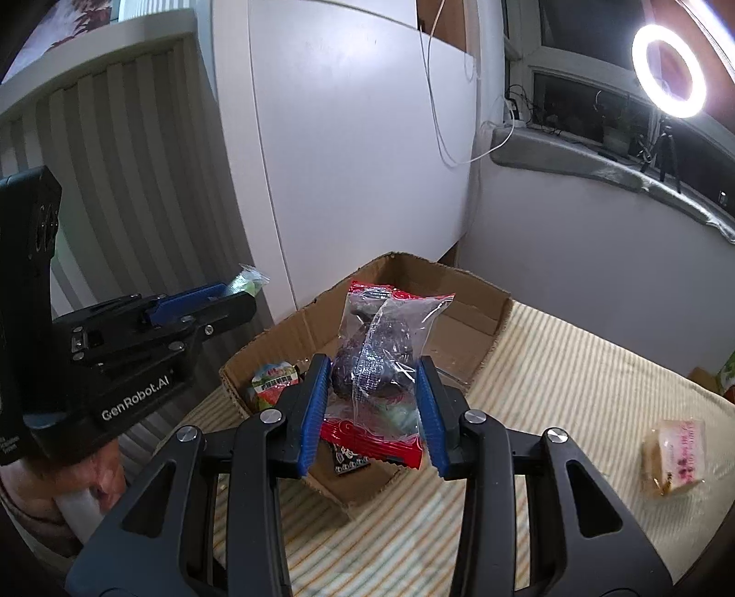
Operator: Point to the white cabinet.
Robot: [358, 160]
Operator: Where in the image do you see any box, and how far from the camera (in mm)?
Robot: [459, 284], 309 millimetres
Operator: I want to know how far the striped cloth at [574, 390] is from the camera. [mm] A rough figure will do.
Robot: about 230 millimetres
